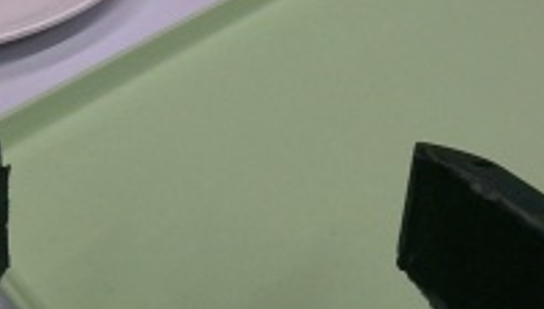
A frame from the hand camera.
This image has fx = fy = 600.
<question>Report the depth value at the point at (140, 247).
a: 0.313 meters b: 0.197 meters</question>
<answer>b</answer>
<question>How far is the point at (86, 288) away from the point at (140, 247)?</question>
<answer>0.023 meters</answer>
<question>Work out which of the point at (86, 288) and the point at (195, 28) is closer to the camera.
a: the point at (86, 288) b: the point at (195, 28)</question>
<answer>a</answer>
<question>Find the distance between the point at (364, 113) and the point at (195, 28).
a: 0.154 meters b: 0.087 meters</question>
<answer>b</answer>
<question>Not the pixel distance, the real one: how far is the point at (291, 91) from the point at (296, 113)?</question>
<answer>0.014 meters</answer>
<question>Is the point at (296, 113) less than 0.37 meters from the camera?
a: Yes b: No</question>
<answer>a</answer>
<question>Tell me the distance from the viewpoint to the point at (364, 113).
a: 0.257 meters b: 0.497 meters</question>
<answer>a</answer>
